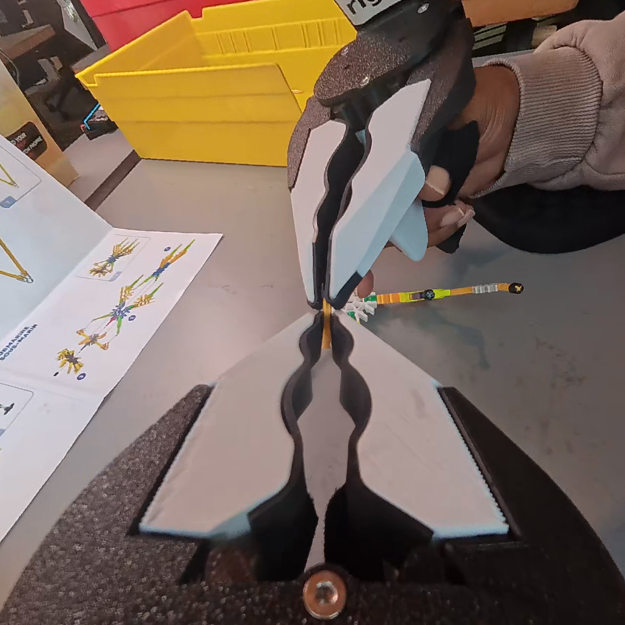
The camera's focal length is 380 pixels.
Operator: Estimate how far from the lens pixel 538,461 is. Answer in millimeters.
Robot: Approx. 180 mm
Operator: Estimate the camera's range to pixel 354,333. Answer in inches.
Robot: Approx. 4.6 in
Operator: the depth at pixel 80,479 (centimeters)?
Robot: Approx. 23.7 cm
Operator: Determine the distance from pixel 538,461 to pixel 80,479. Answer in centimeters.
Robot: Approx. 27.1 cm
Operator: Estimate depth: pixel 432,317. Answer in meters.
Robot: Approx. 0.260 m
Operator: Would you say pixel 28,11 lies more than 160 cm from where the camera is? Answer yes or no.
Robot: Yes
